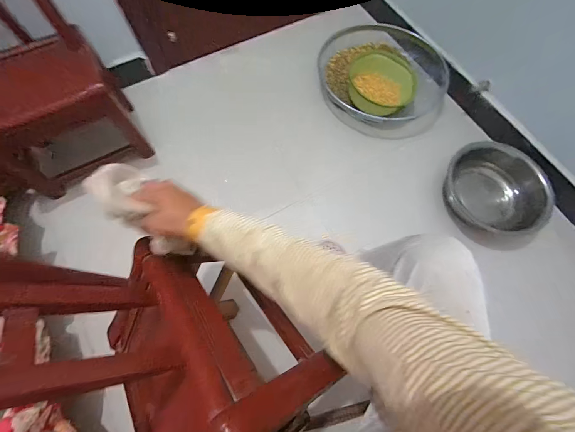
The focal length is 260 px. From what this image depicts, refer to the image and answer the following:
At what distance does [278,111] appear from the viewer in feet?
3.914

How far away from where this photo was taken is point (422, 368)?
199 millimetres

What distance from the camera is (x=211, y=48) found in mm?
1119

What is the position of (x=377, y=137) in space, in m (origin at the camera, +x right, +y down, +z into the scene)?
(0.351, -0.306, 1.003)

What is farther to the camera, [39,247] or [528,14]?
[39,247]

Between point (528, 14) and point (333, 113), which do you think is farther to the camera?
point (333, 113)

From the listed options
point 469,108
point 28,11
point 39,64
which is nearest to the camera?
point 28,11

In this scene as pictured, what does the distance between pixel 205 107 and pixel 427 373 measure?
49.33 inches

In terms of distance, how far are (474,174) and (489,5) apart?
538 mm

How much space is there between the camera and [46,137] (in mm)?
878

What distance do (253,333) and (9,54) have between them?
41.74 inches

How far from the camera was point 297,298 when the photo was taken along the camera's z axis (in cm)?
30.6

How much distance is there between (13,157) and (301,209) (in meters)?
1.056

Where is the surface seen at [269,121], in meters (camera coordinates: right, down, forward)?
(-0.085, -0.444, 1.217)

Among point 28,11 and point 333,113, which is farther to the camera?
point 333,113

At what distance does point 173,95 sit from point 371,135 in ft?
2.799

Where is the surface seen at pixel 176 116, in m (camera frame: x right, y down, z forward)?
(-0.490, -0.437, 1.136)

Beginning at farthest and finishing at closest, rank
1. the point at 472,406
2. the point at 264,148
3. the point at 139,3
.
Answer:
the point at 264,148
the point at 139,3
the point at 472,406

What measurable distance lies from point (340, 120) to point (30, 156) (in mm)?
1123

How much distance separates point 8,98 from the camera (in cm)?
76.0

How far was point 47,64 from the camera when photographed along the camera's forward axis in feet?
2.567

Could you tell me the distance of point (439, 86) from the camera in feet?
3.224

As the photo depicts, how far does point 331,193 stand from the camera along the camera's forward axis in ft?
3.932
